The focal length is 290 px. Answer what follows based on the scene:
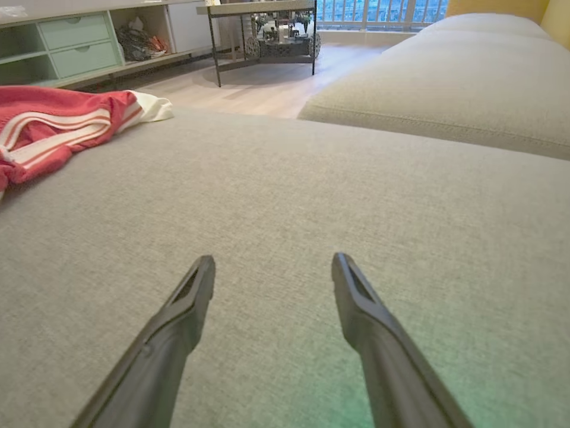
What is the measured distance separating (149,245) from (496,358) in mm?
179

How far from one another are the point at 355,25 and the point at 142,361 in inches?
170.96

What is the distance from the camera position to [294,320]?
5.03 inches

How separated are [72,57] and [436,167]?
7.470 ft

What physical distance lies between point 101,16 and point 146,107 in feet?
6.807

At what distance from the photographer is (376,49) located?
10.578 ft

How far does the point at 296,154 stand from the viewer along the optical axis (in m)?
0.268

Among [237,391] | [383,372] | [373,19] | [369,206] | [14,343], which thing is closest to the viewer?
[383,372]

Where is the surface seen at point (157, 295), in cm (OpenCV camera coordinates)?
(-6.5, 4.1, 14.3)

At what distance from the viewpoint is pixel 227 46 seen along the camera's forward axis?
9.778 ft

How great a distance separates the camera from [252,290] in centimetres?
14.2

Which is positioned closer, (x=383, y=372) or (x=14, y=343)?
(x=383, y=372)

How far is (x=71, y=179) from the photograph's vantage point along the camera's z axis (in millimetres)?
247

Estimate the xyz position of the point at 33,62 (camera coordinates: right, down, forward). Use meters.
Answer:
(-1.524, -0.924, 1.714)

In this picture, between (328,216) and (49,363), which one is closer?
(49,363)

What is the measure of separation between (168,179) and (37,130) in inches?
7.37

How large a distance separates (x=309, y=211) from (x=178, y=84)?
7.927 feet

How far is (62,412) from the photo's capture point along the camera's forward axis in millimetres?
102

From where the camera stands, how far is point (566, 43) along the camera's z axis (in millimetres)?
1192

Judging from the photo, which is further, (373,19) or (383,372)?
(373,19)

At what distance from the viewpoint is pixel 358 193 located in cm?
20.7

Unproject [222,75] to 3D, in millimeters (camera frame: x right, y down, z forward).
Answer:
(-501, -1108, 2422)

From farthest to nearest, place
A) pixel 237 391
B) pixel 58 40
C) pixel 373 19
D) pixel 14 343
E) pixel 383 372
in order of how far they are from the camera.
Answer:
pixel 373 19 > pixel 58 40 > pixel 14 343 > pixel 237 391 > pixel 383 372
